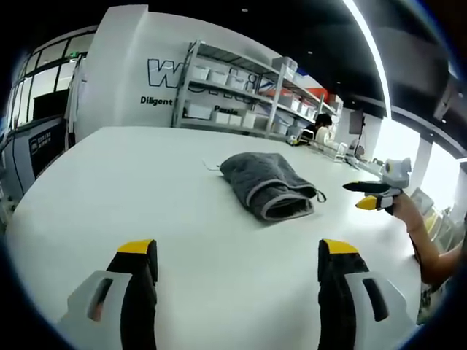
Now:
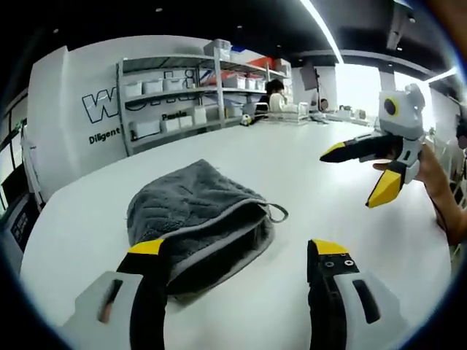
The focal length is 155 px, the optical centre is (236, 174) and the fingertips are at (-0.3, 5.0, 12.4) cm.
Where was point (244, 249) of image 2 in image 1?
[300, 208]
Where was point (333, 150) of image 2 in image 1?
[350, 183]
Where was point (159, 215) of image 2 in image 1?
[267, 171]
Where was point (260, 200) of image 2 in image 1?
[315, 188]
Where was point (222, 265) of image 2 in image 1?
[289, 210]
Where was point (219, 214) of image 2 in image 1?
[295, 185]
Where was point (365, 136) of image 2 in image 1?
[371, 181]
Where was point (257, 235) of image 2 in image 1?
[307, 205]
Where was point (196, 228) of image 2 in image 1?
[289, 183]
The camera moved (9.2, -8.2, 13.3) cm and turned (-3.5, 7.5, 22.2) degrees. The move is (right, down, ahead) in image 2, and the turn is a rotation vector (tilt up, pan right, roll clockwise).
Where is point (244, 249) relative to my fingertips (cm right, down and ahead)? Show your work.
Match in image 1: (300, 208)
Lens distortion: too large to triangulate
Estimated depth ≈ 16.5 cm
Right of the camera ≈ 0.9 cm
Down from the camera ≈ 8.7 cm
From the fingertips = (right, down, depth) − fingertips = (0.9, 8.7, 16.5) − (-0.3, 5.0, 12.4) = (1.2, 3.7, 4.1) cm
If I closed now, would that point be between the fingertips? no
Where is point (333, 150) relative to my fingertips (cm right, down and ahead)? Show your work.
Match in image 1: (350, 183)
Lens distortion: too large to triangulate
Estimated depth ≈ 20.9 cm
Right of the camera ≈ 15.3 cm
Down from the camera ≈ -3.8 cm
From the fingertips = (right, down, depth) − fingertips = (15.3, -3.8, 20.9) − (-0.3, 5.0, 12.4) = (15.6, -8.8, 8.5) cm
If I closed now, would that point be between the fingertips? no
